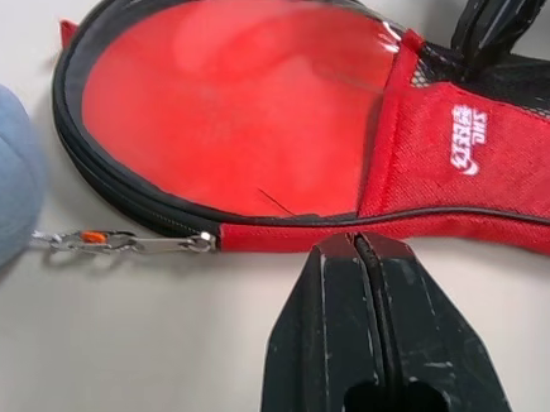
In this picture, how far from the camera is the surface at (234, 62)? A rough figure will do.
about 9 inches
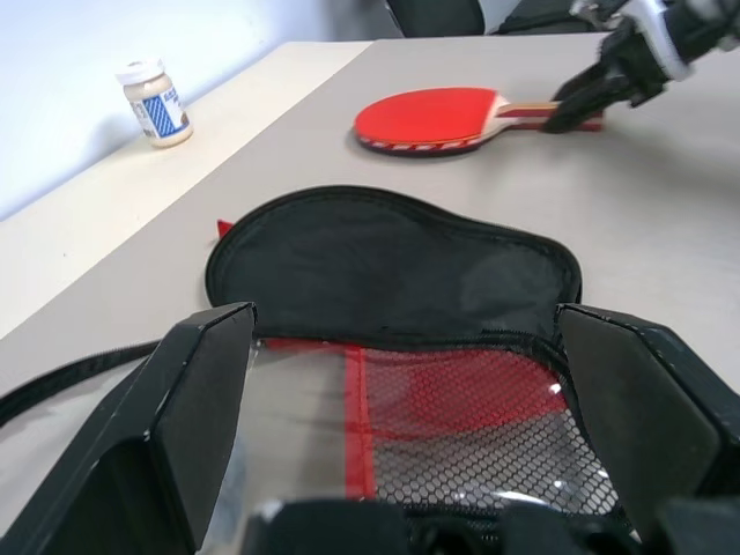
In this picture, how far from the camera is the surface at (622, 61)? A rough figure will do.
about 15 inches
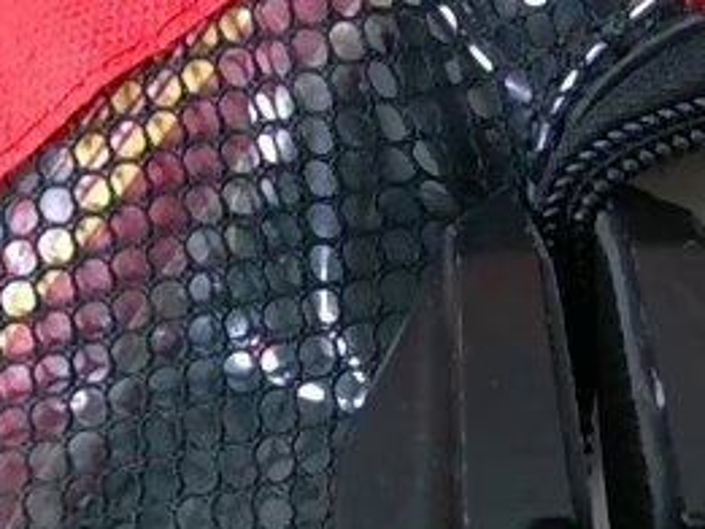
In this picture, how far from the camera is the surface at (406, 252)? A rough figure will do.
about 4 inches
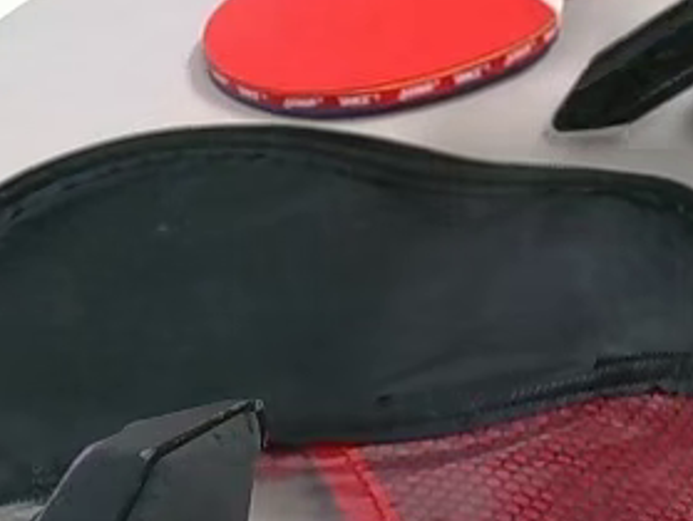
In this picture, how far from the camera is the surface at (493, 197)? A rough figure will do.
about 14 inches
